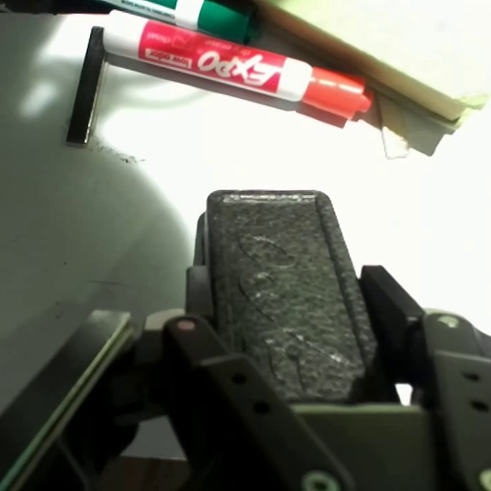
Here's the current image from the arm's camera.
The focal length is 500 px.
Not the length, the width: how wide is the red marker at column 236, row 65?
17 millimeters
Estimate the distance from the camera to the white board.
A: 136 millimeters
B: 640 millimeters
C: 382 millimeters
D: 228 millimeters
D
Along its longest axis, how long is the red marker at column 236, row 65?
A: 120 millimeters
B: 184 millimeters
A
How far away from the viewer does the green marker at column 225, row 20 sit?
A: 214 millimeters
B: 143 millimeters
C: 96 millimeters
A
Depth estimate for the red marker at column 236, row 65, please.
A: 420 millimeters
B: 815 millimeters
C: 216 millimeters
C
I want to know how far the whiteboard eraser at column 274, row 246 is from the red marker at column 236, row 65.
A: 93 millimeters
B: 655 millimeters
C: 178 millimeters
D: 341 millimeters
A
For this image, determine the depth of the whiteboard eraser.
A: 257 millimeters
B: 167 millimeters
B
